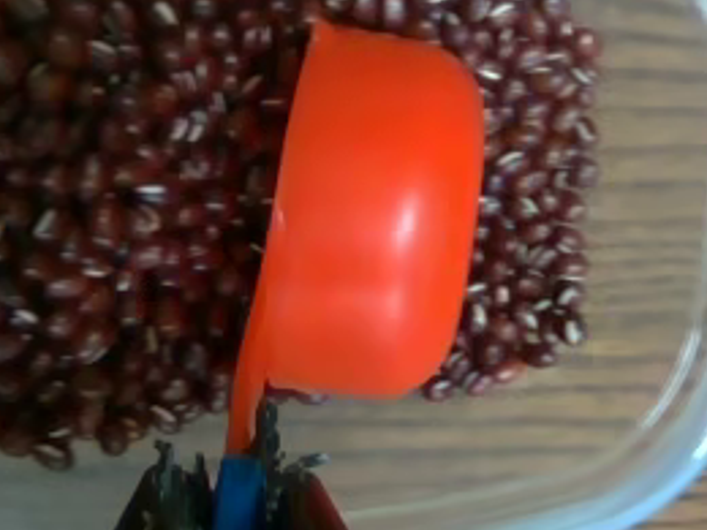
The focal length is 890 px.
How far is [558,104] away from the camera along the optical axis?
0.187 meters

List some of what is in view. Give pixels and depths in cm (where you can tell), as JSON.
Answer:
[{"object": "clear tub", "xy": [110, 199]}, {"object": "orange scoop", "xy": [354, 213], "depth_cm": 13.1}]

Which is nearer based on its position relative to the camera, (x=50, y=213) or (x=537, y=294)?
(x=50, y=213)

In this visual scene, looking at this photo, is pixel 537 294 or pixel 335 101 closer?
pixel 335 101

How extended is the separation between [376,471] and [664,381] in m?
0.093

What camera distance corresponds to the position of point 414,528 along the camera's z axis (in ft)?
0.791

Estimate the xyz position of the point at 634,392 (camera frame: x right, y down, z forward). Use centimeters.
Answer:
(7.9, 3.6, 26.5)

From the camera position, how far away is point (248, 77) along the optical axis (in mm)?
153

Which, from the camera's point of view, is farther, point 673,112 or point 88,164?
point 673,112

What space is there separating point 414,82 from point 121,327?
0.220ft

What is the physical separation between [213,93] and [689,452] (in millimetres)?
108

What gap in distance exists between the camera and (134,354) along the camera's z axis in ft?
0.515

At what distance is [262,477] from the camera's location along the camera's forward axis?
89 millimetres

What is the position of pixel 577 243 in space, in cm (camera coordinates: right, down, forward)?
(4.8, -0.5, 19.6)

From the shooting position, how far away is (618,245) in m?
0.249

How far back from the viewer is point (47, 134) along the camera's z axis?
0.454 feet

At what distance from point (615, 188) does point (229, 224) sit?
126mm

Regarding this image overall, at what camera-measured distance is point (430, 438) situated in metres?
0.239
